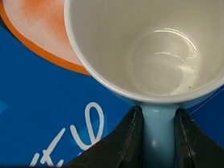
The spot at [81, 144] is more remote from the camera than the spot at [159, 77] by 0.054 meters.
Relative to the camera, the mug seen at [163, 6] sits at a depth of 0.169 meters.
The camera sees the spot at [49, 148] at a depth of 0.238 meters.
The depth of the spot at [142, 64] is 0.182 meters.
